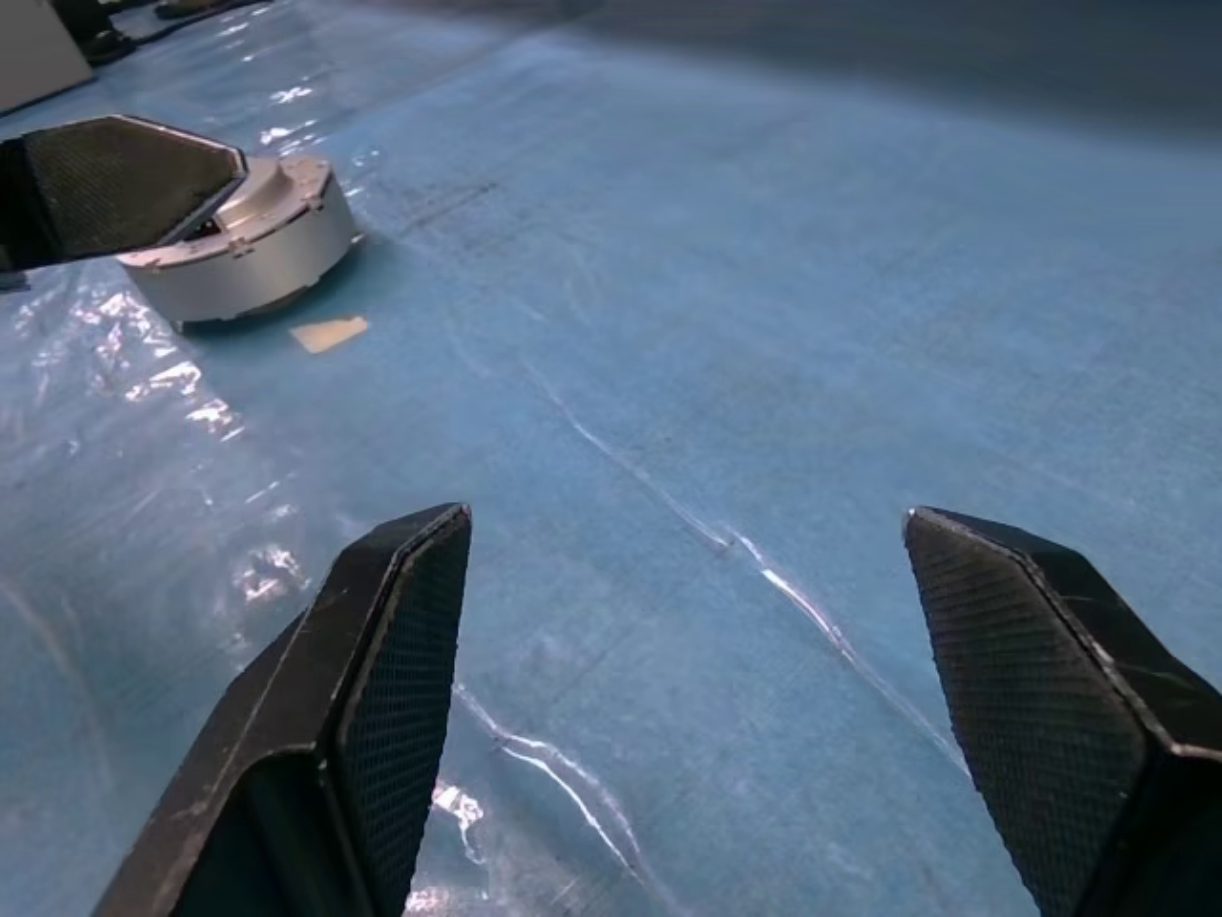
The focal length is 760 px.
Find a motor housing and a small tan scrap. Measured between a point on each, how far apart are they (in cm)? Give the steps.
Motor housing: pixel (258, 237), depth ≈ 29.1 cm
Small tan scrap: pixel (329, 335), depth ≈ 29.5 cm
Gap across the image ≈ 4.6 cm
Depth gap = 29.5 − 29.1 = 0.4 cm
Straight-line distance = √(gap across the image² + depth gap²) = √(4.6² + 0.4²) = 4.6 cm
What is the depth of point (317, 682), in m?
0.064
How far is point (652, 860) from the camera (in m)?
0.136
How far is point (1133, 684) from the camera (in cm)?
6.3
